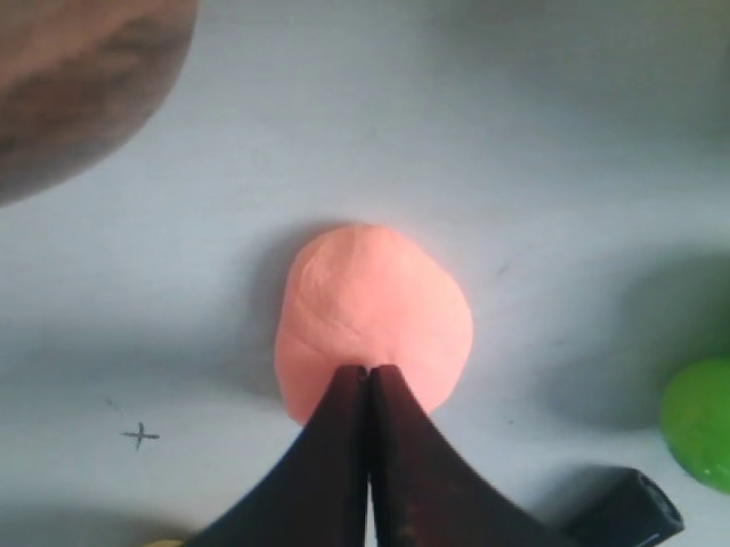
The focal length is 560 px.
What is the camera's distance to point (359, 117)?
128 mm

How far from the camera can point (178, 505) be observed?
6.67 inches

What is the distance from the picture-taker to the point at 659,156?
5.08 inches

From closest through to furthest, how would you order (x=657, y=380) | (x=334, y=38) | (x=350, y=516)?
1. (x=350, y=516)
2. (x=334, y=38)
3. (x=657, y=380)

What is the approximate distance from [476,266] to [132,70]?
0.090m

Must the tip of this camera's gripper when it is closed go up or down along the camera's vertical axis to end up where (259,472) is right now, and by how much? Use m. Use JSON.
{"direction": "down", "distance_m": 0.031}

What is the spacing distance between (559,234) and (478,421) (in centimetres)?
5.7

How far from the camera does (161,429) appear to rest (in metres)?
0.160

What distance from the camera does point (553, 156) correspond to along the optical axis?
0.130 meters

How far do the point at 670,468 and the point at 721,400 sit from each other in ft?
0.144

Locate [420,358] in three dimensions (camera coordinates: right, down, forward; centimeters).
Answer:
(1.3, 2.5, 13.0)

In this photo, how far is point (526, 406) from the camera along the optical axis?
153mm

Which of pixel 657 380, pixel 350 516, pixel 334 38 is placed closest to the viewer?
pixel 350 516

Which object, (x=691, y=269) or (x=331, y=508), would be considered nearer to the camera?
(x=331, y=508)

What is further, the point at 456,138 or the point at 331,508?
the point at 456,138

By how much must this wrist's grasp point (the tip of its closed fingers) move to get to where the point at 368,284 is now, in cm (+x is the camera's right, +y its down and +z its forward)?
(0.0, -2.6, 0.7)

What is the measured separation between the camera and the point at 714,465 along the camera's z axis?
0.127 meters

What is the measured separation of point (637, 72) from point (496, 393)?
0.281ft

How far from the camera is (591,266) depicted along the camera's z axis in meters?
0.139

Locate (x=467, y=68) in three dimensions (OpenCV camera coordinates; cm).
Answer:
(2.3, -4.0, 12.4)

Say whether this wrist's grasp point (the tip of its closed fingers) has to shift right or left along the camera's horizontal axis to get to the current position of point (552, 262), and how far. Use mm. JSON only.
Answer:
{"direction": "right", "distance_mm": 45}

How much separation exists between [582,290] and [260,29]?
9.8 centimetres

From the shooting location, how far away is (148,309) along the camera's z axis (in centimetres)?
14.7

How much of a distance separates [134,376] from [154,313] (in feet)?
0.068

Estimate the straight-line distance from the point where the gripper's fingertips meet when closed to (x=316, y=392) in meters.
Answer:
0.017

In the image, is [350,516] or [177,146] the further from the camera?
[177,146]

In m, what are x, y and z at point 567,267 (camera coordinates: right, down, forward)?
(0.050, 0.004, 0.139)
